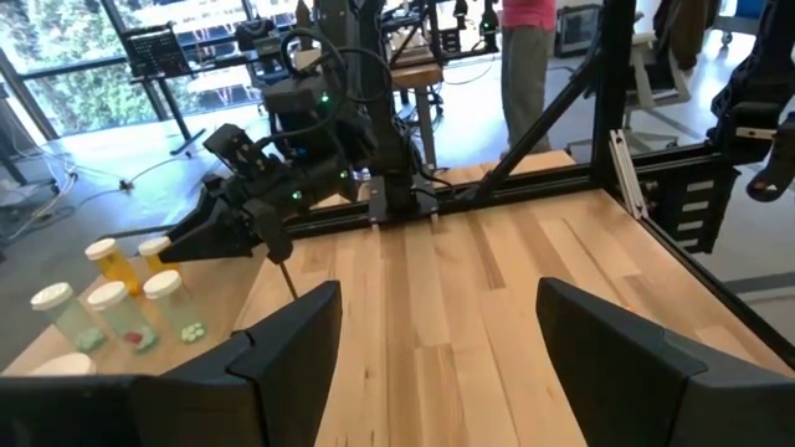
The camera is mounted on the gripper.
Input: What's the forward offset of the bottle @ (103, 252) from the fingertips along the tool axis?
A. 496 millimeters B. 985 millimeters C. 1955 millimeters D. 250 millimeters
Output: D
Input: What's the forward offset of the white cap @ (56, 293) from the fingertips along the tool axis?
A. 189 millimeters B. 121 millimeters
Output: A
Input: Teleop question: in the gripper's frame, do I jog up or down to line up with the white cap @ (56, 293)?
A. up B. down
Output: B
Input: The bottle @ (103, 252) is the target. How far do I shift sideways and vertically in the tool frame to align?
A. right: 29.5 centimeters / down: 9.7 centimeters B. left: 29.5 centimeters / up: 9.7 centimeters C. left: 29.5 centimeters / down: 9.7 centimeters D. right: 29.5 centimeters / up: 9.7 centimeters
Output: C
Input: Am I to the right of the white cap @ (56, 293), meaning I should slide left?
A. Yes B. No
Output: A
